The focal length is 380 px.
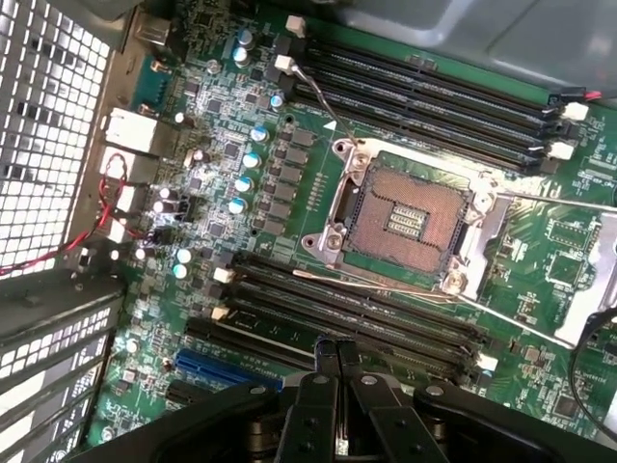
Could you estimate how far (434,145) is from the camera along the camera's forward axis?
8.09 inches

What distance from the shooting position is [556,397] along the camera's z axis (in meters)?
0.21

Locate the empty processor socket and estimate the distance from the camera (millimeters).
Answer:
(409, 217), 210 millimeters

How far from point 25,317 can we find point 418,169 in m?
0.20

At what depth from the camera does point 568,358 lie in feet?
0.69

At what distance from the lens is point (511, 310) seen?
21.0 cm

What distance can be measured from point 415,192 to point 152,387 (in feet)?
0.63

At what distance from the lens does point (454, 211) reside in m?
0.21

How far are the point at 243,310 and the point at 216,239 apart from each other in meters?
0.04

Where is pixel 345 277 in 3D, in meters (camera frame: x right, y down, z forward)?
(0.021, 0.023, 0.214)

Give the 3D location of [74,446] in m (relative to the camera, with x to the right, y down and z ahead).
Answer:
(-0.140, 0.126, 0.225)

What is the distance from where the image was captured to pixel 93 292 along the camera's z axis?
20.1 centimetres

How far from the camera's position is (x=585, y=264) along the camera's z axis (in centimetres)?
20.6

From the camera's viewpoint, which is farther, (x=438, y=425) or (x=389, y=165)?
(x=389, y=165)

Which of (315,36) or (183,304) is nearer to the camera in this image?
(315,36)

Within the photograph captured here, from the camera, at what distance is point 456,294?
0.675ft

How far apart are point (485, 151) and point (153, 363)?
0.739ft
